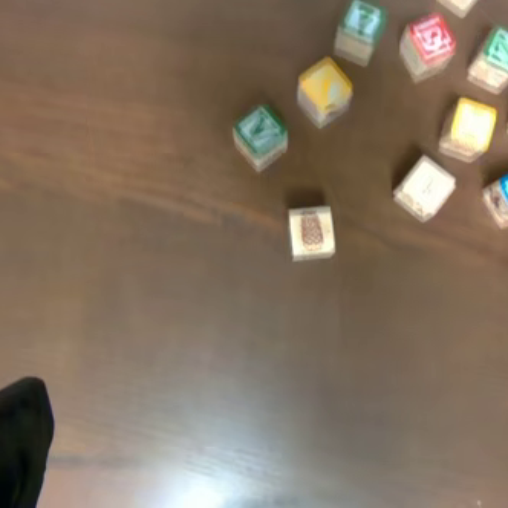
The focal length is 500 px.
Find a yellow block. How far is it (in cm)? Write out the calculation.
Location: (323, 81)
Endpoints: (312, 68), (341, 105)
Apparent span = sqrt((341 - 312)^2 + (105 - 68)^2) = 47 px
True span: about 3.6 cm
Distance = focal length * true span / apparent span = 500 * 3.6 / 47 = 38.3 cm
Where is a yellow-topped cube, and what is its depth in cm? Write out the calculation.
Location: (467, 138)
Endpoints: (459, 158), (478, 103)
Apparent span = sqrt((478 - 459)^2 + (158 - 103)^2) = 58 px
True span: about 4.3 cm
Distance = focal length * true span / apparent span = 500 * 4.3 / 58 = 37.1 cm
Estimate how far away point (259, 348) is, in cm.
36.9
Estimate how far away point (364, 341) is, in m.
0.37
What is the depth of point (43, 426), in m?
0.10
